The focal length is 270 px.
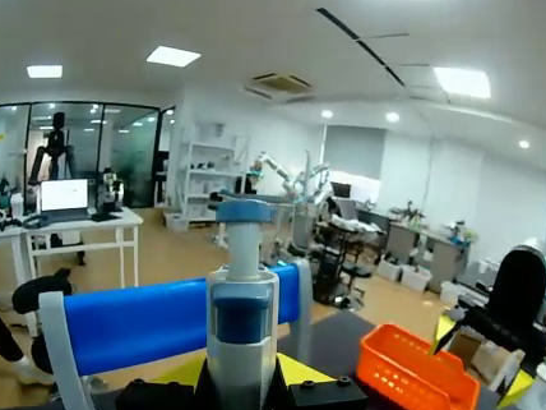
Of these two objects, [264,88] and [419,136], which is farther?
[419,136]

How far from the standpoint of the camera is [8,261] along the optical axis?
1.870 meters

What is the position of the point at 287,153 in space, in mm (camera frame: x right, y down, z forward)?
(341, -1148, 6013)

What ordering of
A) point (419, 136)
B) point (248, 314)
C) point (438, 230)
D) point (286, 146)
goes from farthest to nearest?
point (286, 146), point (419, 136), point (438, 230), point (248, 314)

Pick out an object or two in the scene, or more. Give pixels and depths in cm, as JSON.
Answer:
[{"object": "pipette", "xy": [241, 319], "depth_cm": 7.4}]

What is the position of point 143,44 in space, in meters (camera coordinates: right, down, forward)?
(-1.468, -2.086, 2.652)

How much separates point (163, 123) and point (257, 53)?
3.250m

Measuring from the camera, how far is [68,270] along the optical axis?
2.067 metres

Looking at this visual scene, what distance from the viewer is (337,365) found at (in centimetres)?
50.7

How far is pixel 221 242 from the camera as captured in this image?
143.21 inches

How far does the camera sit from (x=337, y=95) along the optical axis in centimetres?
420.1

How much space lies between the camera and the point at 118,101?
181.59 inches

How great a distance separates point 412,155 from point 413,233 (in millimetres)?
2127

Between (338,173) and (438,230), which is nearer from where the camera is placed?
(438,230)

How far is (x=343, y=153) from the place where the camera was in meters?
6.130

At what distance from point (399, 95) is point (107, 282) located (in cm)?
434.5

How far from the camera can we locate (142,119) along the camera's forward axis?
5.113 m

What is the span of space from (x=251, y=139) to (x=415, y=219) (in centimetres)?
334.7
